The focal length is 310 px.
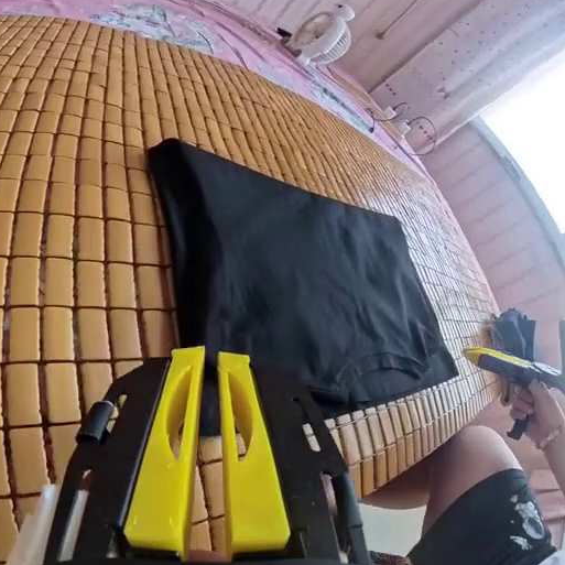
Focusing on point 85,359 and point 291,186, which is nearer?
point 85,359

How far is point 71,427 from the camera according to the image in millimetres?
134

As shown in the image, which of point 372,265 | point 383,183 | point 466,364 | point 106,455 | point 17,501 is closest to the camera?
point 106,455

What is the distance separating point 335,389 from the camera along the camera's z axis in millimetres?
277

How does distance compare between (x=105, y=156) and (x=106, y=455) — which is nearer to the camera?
(x=106, y=455)

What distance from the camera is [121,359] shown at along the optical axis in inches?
7.02

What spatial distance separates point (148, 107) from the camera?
1.136 ft

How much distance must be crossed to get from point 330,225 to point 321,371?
0.231m

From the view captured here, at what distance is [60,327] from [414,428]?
39.3 cm

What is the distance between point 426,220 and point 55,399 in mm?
946

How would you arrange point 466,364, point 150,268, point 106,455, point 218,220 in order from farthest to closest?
point 466,364
point 218,220
point 150,268
point 106,455

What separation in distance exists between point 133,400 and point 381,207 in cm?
65.4

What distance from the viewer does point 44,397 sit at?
133 millimetres

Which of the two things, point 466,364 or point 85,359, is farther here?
point 466,364

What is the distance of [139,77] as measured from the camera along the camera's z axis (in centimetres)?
37.9

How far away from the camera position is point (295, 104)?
0.690 m

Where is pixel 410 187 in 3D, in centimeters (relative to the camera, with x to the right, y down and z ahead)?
(40.1, -30.2, 93.5)

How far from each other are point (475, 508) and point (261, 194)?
0.511m

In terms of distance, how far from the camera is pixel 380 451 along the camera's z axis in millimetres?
288

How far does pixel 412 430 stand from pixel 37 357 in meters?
0.396

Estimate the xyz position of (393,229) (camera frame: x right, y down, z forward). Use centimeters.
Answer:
(21.7, -10.7, 59.9)

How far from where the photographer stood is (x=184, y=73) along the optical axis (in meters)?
0.465

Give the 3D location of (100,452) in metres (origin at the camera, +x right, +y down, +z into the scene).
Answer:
(-0.046, 0.042, 0.061)
